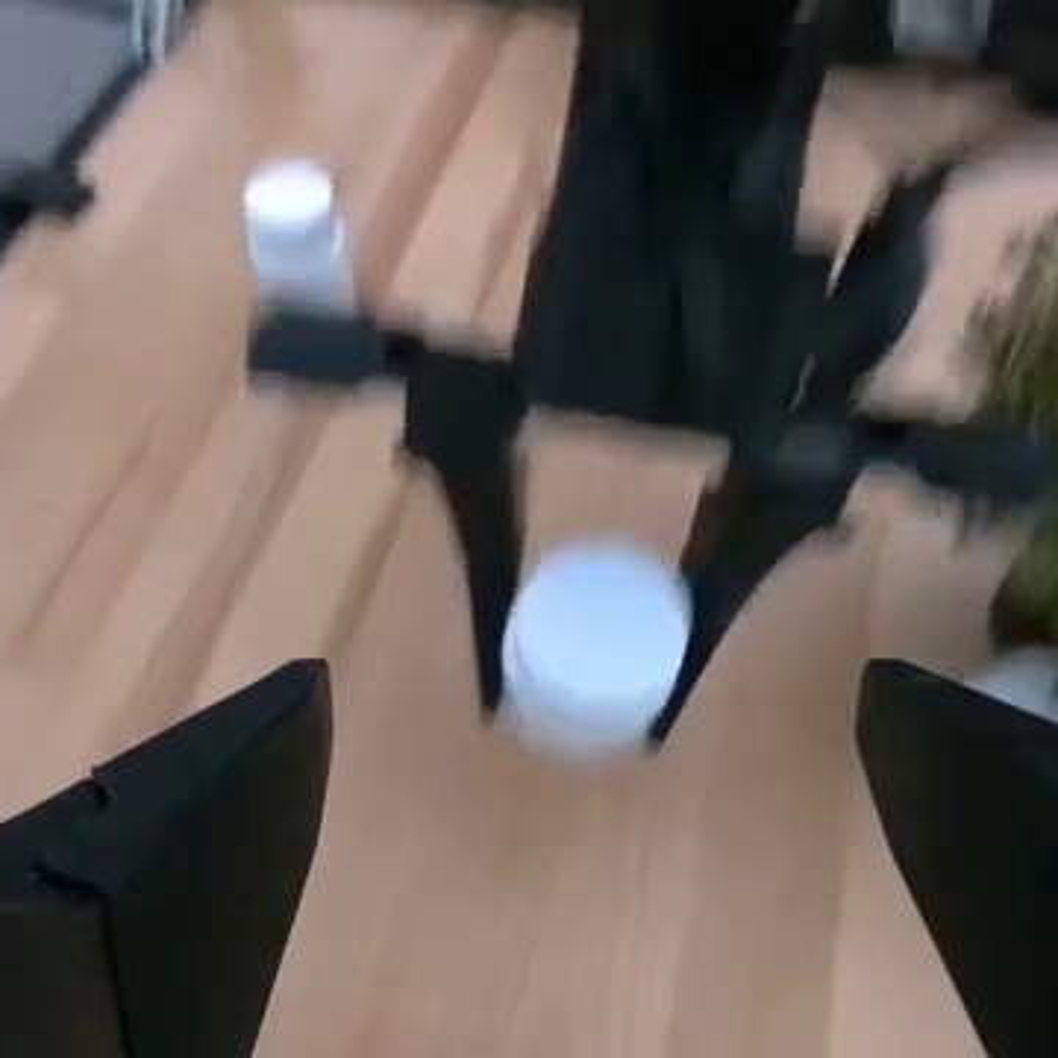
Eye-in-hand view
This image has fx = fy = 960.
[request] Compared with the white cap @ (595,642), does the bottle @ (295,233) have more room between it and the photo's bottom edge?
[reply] yes
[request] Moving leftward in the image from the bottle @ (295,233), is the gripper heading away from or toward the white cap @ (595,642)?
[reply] away from
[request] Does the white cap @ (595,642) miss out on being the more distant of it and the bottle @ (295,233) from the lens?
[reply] yes
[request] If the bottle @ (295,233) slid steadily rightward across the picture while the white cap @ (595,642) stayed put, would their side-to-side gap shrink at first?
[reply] yes
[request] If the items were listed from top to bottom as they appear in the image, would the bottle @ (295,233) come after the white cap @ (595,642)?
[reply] no
